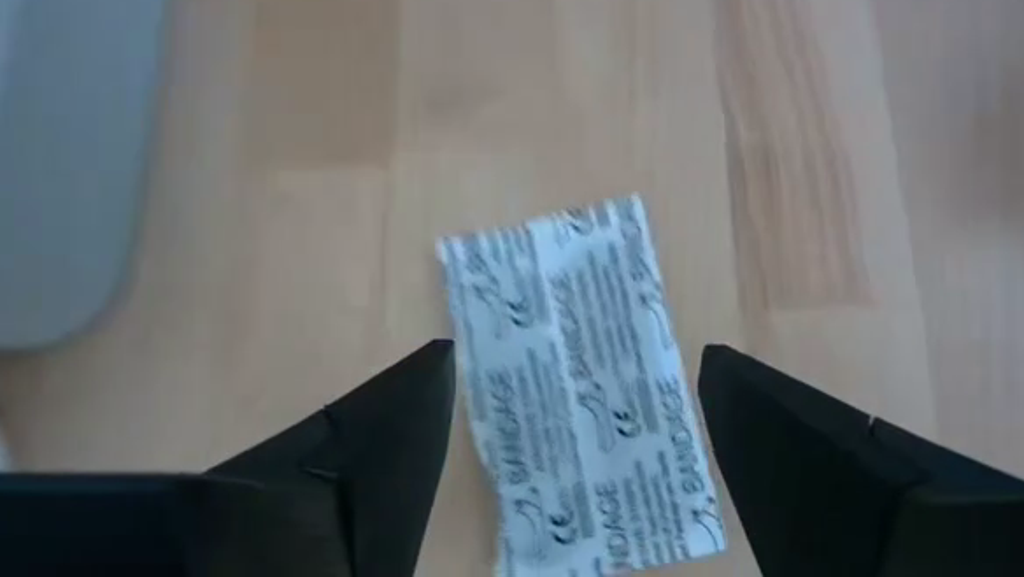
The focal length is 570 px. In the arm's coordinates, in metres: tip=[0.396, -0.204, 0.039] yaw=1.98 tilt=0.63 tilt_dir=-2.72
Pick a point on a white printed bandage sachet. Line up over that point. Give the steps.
White printed bandage sachet: pixel (586, 435)
Where the gripper would land: (566, 382)
Error right in the image ≈ 0.004 m
Error up in the image ≈ -0.014 m
Image right, in the arm's axes = (cos(yaw), sin(yaw)) = (cos(1.98), sin(1.98)) = (-0.398, 0.917)
Image up, in the arm's axes = (-sin(yaw), cos(yaw)) = (-0.917, -0.398)
Move = error right × image right + error up × image up = 0.004 × (-0.398, 0.917) + (-0.014) × (-0.917, -0.398) = (0.011, 0.009) m
Goal = tip + move = (0.396, -0.204) + (0.011, 0.009) = (0.407, -0.195) m
Length of the move = √(0.011² + 0.009²) = 0.014 m
Lined up before the move (within 0.02 m)? 0.014 < 0.02, so yes
